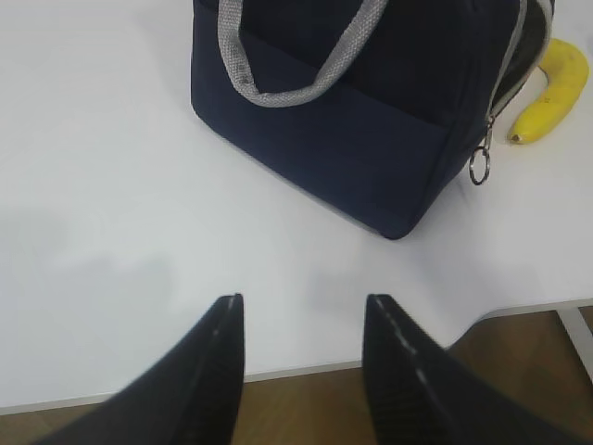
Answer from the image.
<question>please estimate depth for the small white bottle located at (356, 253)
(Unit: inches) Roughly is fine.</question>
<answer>no small white bottle visible</answer>
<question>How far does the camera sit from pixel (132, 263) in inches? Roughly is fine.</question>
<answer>12 inches</answer>
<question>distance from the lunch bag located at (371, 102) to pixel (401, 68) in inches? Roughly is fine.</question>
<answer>1 inch</answer>
